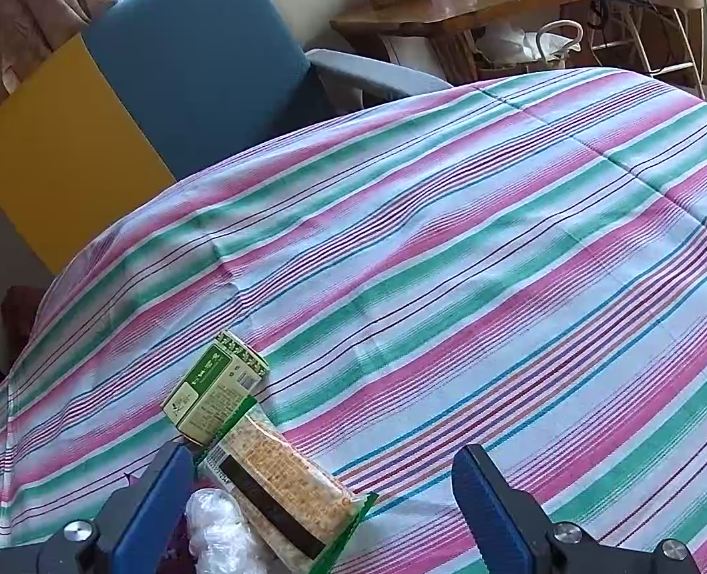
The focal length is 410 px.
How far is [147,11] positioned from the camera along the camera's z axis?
57.9cm

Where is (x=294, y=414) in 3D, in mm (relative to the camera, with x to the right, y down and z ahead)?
(-31, 68, 212)

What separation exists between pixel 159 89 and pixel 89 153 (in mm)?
198

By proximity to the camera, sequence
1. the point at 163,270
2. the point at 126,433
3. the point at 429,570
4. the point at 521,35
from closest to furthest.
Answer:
the point at 429,570, the point at 126,433, the point at 163,270, the point at 521,35

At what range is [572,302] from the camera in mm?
196

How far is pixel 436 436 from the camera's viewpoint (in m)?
0.178

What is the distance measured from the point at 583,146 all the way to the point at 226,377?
0.304 metres

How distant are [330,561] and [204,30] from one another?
823 millimetres

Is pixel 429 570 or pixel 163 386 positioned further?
pixel 163 386

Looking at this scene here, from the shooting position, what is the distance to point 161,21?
1.959ft

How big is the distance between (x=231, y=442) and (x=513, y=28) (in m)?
0.831

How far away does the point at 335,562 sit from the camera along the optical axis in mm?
150

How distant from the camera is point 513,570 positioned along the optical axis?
0.212 feet

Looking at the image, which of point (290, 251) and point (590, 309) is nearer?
point (590, 309)

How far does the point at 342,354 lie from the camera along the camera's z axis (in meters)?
0.227

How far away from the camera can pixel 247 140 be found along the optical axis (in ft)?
2.491

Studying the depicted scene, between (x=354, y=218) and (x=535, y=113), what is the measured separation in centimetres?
19.7

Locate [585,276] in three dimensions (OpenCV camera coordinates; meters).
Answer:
(0.129, -0.009, 0.203)

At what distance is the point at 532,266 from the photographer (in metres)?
0.220

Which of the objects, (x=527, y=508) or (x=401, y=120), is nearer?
(x=527, y=508)

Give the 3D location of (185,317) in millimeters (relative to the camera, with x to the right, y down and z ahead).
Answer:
(-130, 22, 299)

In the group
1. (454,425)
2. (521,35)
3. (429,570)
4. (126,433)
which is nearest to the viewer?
(429,570)

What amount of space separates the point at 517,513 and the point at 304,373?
0.165m
